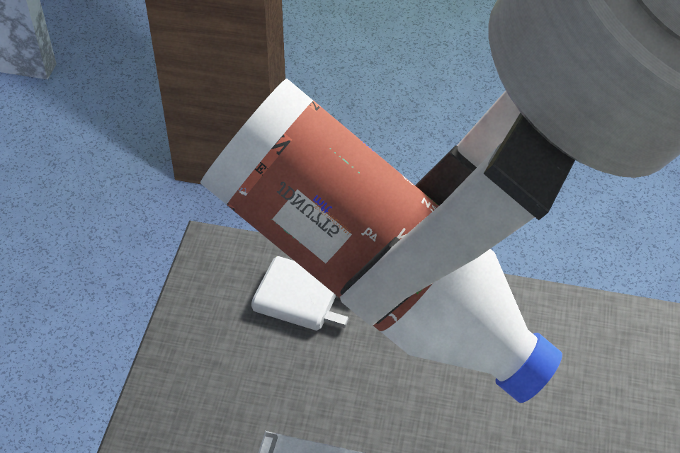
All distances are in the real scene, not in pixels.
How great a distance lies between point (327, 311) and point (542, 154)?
1.164ft

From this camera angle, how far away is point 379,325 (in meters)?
0.472

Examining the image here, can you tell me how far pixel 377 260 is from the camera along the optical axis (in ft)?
1.420

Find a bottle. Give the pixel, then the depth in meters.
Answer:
[353, 220], 0.450 meters

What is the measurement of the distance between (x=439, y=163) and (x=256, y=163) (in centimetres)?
8.5

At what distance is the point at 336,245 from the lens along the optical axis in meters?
0.453

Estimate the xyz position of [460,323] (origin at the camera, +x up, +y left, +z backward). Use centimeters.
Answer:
(-4.1, -5.1, -45.6)

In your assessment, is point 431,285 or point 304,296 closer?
point 431,285

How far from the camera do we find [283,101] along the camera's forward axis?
45.4 centimetres

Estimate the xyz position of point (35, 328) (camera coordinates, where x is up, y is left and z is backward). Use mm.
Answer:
(-165, 494, -1749)

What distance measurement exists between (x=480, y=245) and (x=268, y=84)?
1381mm

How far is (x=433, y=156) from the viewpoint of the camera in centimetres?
200.2

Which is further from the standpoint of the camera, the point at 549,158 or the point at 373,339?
the point at 373,339

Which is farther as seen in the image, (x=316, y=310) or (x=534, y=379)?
(x=316, y=310)

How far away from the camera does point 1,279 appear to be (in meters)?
1.812

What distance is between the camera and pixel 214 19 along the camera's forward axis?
1642mm

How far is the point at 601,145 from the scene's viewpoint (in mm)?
350
